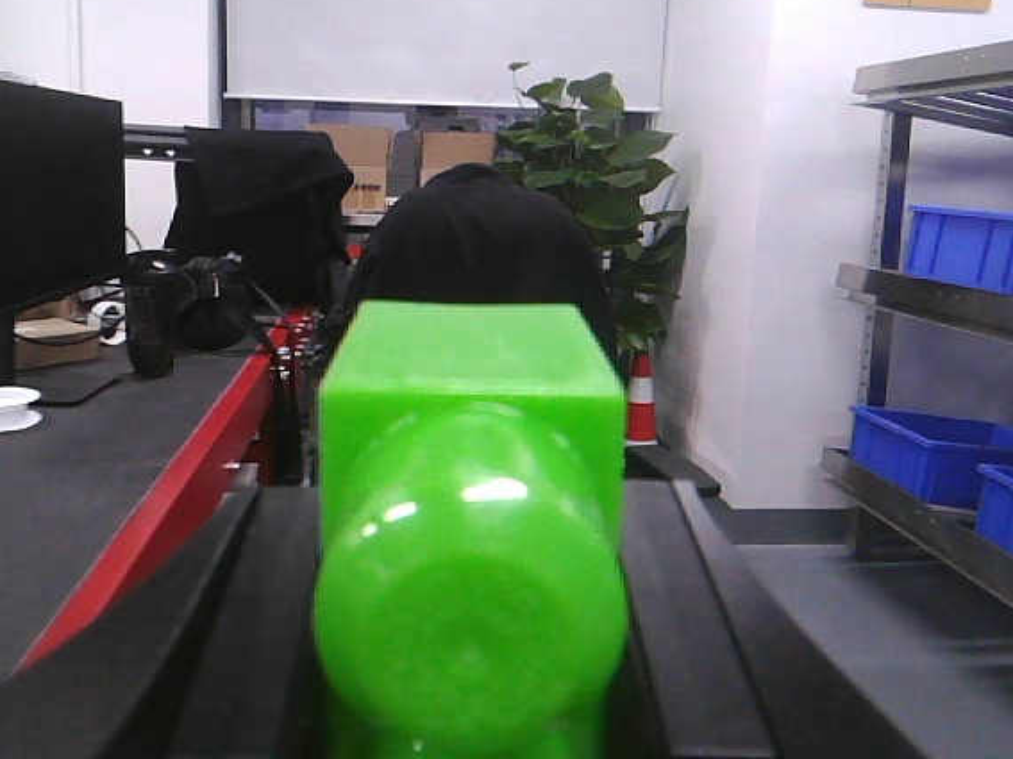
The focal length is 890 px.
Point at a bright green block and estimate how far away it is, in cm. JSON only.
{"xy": [470, 438], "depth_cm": 8.3}
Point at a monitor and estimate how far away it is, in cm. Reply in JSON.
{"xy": [36, 195], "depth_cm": 151.8}
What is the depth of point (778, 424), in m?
2.82
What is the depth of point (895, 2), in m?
2.72
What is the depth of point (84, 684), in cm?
7.1
